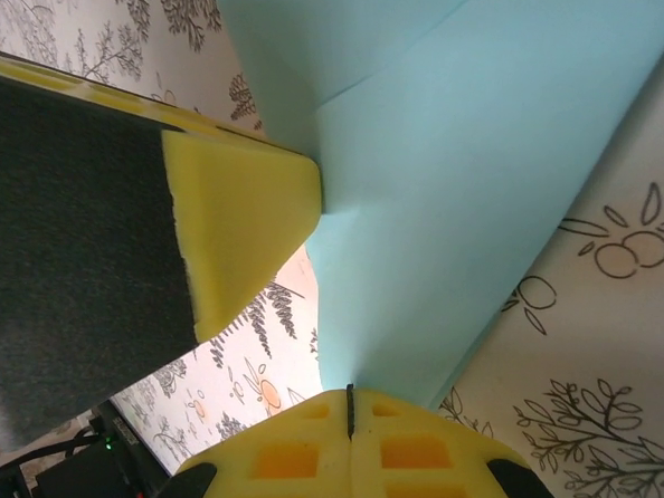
[request] Please report the distance between the lens and the surface at (383, 10). I need it in centimeters.
[reply] 7.1
[request] Where along the depth axis is the surface at (162, 3), counting from the camera? I need it in centimeters.
[reply] 12.2
[request] Please report the distance between the lens and the surface at (332, 280). I need it in centimeters.
[reply] 9.9
[request] Say the depth of the surface at (301, 210). I need it in centimeters.
[reply] 8.7
[request] Tell me the distance from the viewpoint to the surface at (345, 265). I need it in centimeters.
[reply] 9.4
[request] Which one is closer up, the surface at (642, 413) or the surface at (330, 121)?
[reply] surface at (642, 413)
[request] How far is the surface at (332, 280) from the surface at (383, 10)? I need it in centimeters.
[reply] 5.5
